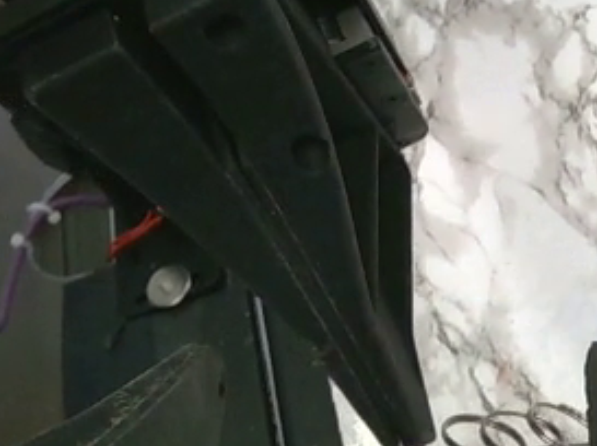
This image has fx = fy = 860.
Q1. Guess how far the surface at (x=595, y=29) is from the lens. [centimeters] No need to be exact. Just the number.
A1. 53

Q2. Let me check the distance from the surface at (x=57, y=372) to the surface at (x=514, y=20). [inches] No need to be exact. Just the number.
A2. 14

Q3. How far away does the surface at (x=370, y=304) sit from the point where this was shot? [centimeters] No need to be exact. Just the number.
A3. 20

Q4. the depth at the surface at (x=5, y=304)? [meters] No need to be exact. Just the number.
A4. 0.60

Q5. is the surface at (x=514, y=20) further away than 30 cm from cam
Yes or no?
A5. yes

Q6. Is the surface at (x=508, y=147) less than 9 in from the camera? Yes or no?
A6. no

